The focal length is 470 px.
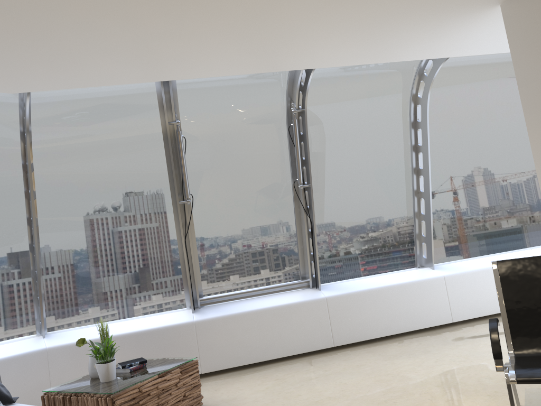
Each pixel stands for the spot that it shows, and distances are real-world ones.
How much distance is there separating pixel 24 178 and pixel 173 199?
5.23 feet

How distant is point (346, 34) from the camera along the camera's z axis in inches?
150

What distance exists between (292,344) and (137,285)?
6.37 feet

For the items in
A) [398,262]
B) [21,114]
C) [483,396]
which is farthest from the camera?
[398,262]

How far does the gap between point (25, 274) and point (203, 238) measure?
78.5 inches

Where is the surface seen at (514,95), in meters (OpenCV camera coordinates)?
(3.23, -1.42, 6.20)

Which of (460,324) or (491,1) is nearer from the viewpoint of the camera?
(491,1)

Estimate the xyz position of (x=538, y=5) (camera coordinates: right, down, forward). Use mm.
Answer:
(1968, -1448, 3439)

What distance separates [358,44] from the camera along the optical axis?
4.05 metres

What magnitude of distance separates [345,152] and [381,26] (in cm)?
220

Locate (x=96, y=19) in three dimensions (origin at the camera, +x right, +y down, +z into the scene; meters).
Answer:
(-1.12, -1.18, 3.01)

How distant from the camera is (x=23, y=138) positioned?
4.96 metres

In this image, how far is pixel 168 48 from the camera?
11.7 feet

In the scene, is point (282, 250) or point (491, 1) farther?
point (282, 250)

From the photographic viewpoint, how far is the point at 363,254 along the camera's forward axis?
6107mm

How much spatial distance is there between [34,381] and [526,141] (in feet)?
21.8

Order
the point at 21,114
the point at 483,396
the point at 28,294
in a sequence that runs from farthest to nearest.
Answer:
the point at 28,294, the point at 21,114, the point at 483,396

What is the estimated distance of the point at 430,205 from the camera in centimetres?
586

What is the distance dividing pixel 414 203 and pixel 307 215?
1.48 metres

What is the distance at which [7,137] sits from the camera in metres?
4.88

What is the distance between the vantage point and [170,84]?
15.5 feet

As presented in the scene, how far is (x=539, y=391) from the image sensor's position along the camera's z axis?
3.30 meters

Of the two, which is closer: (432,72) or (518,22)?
(518,22)
